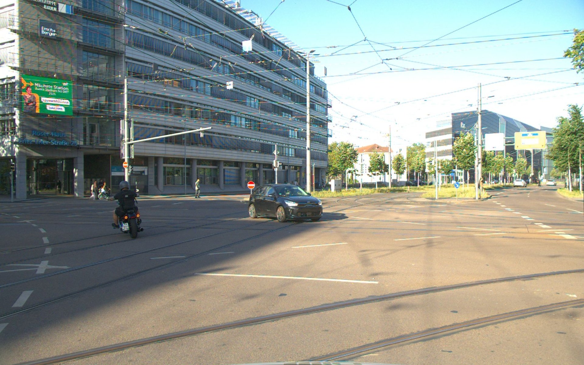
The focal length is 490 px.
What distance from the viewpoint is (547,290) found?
22.0 feet

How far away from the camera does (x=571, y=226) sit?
15933 mm

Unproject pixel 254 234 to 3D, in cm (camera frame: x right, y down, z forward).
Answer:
(-124, 155, 1440)

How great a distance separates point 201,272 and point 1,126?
157ft

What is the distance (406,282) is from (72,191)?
178ft

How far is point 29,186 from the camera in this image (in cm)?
4645

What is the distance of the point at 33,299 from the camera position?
659 centimetres

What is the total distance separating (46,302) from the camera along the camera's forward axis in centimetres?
649

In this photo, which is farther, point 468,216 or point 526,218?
point 468,216

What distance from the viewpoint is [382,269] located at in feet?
27.9

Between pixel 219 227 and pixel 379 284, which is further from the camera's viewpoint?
pixel 219 227

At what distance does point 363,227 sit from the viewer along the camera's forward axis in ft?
52.9

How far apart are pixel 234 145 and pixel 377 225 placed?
54.5 metres

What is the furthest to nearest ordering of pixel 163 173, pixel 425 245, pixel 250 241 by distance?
pixel 163 173 → pixel 250 241 → pixel 425 245

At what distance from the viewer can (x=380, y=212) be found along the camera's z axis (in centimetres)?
2368

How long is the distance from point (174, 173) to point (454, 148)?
121ft

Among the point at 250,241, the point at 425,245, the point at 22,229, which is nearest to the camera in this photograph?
the point at 425,245

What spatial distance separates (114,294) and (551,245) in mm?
9624

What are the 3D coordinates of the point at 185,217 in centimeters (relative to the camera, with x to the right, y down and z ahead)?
(-498, 163, 2208)

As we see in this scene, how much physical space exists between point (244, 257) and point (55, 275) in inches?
137

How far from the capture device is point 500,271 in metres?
8.24

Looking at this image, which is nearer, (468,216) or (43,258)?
(43,258)

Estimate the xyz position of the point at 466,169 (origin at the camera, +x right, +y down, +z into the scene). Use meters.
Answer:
(22.27, -1.29, 64.48)
